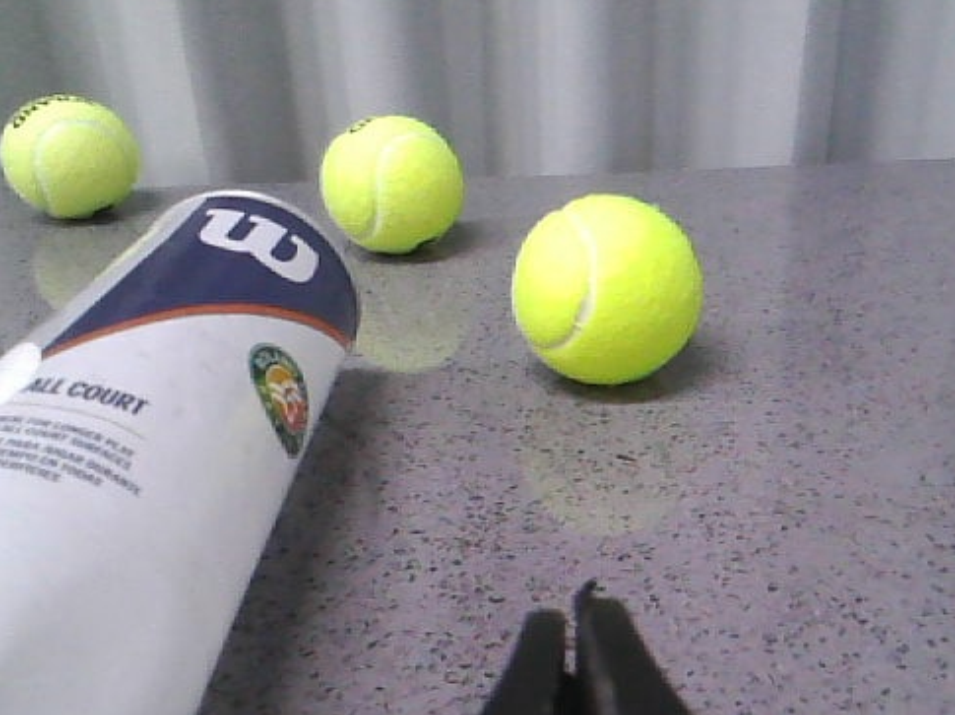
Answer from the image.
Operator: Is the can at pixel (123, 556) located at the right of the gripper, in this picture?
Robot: no
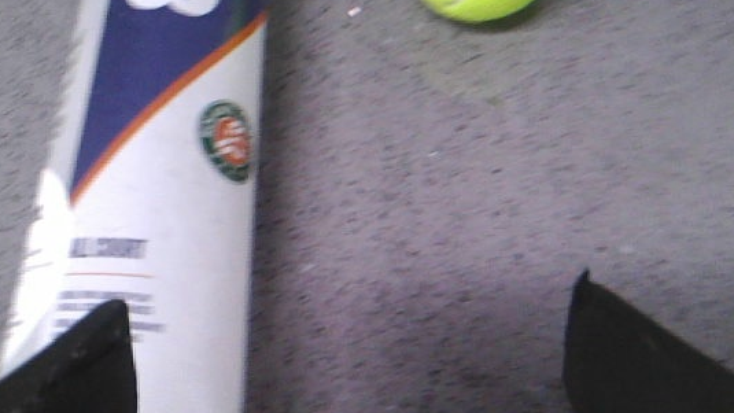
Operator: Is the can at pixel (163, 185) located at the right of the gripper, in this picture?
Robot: no
